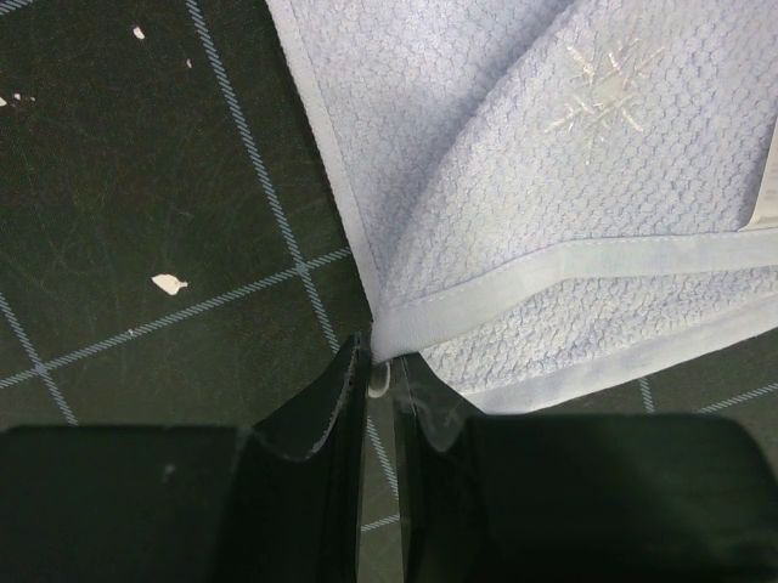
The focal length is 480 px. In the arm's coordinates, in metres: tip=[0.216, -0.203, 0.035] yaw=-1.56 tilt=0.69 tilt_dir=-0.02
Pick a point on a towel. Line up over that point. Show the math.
Towel: pixel (543, 164)
Spot straight below the gripper: (378, 331)
Error right in the image ≈ 0.054 m
Error up in the image ≈ 0.057 m
Image right, in the arm's axes = (cos(yaw), sin(yaw)) = (cos(-1.56), sin(-1.56)) = (0.011, -1.000)
Image up, in the arm's axes = (-sin(yaw), cos(yaw)) = (1.000, 0.011)
Move = error right * image right + error up * image up = 0.054 * (0.011, -1.000) + 0.057 * (1.000, 0.011) = (0.058, -0.053) m
New position = tip + move = (0.216, -0.203) + (0.058, -0.053) = (0.274, -0.256) m
Length of the move = sqrt(0.058^2 + (-0.053)^2) = 0.079 m
Lined up already (within 0.02 m)? 0.079 >= 0.02, so no
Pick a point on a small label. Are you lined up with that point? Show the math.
Small label: pixel (760, 215)
Spot straight below the gripper: (378, 331)
Error right in the image ≈ 0.130 m
Error up in the image ≈ 0.042 m
Image right, in the arm's axes = (cos(yaw), sin(yaw)) = (cos(-1.56), sin(-1.56)) = (0.011, -1.000)
Image up, in the arm's axes = (-sin(yaw), cos(yaw)) = (1.000, 0.011)
Move = error right * image right + error up * image up = 0.130 * (0.011, -1.000) + 0.042 * (1.000, 0.011) = (0.043, -0.130) m
New position = tip + move = (0.216, -0.203) + (0.043, -0.130) = (0.259, -0.333) m
Length of the move = sqrt(0.043^2 + (-0.130)^2) = 0.137 m
Lined up (within 0.02 m)? 0.137 >= 0.02, so no
